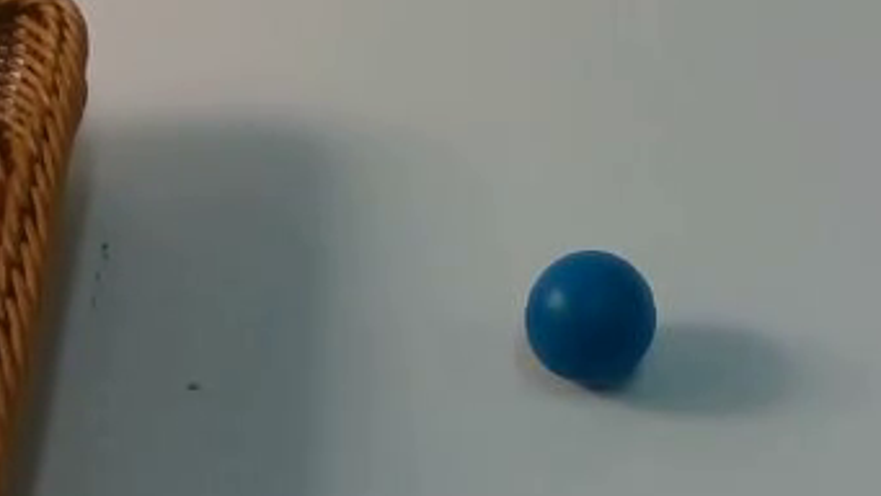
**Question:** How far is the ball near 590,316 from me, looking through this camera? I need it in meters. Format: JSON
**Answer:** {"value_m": 0.493}

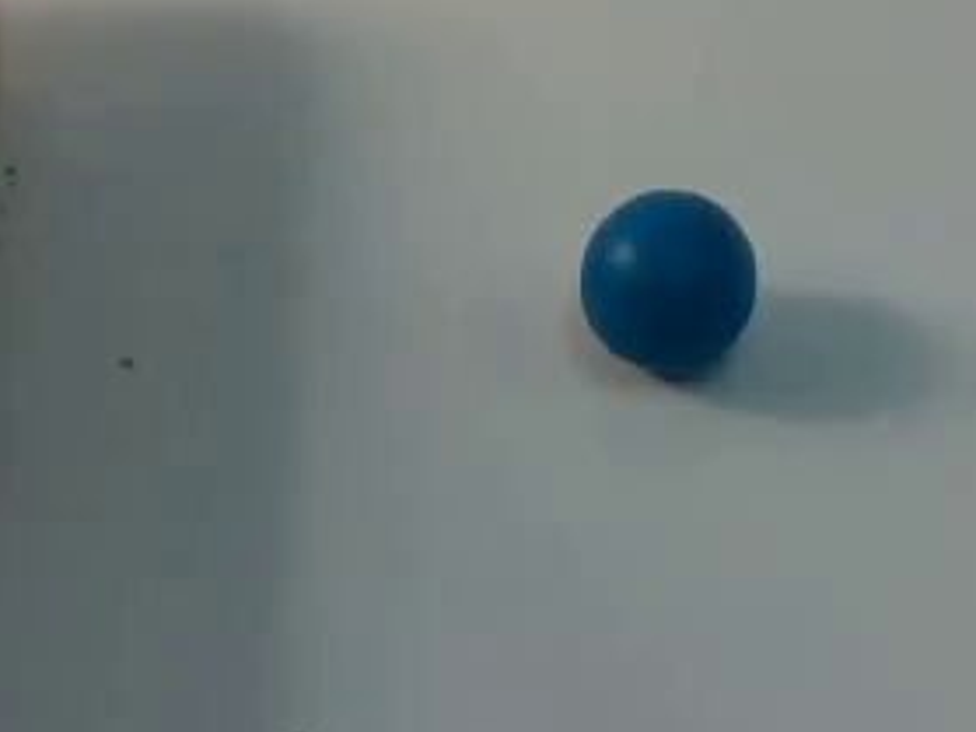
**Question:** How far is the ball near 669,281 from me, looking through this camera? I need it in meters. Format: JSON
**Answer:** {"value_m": 0.493}

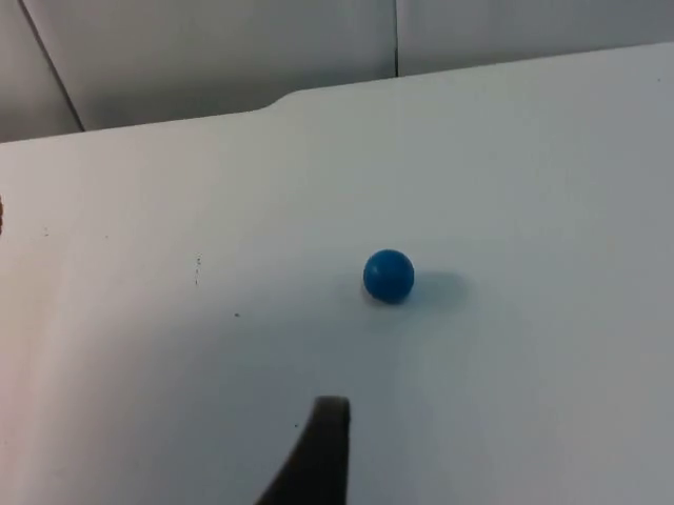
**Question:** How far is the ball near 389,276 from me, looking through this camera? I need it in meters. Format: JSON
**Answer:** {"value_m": 0.512}

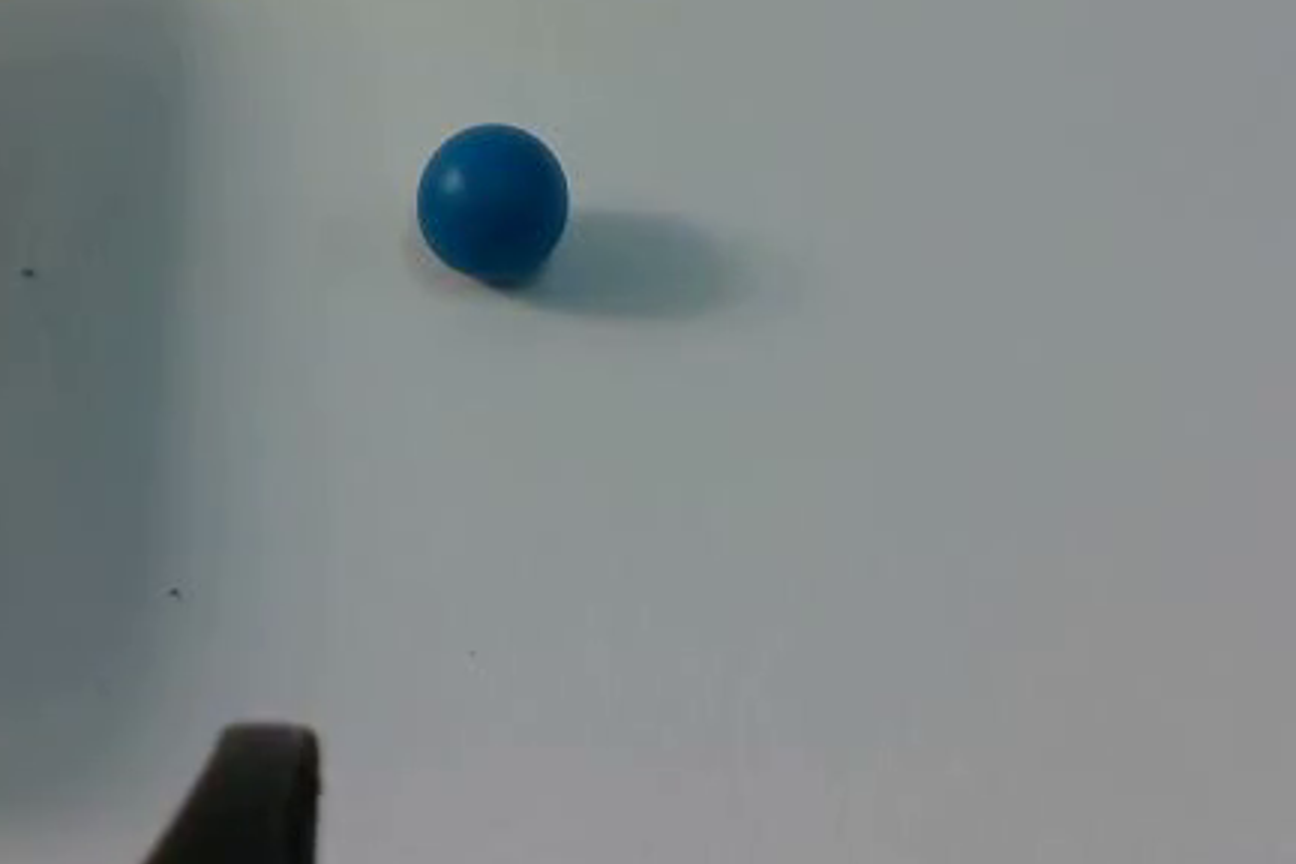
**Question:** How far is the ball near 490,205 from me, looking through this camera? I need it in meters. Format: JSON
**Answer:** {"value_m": 0.493}

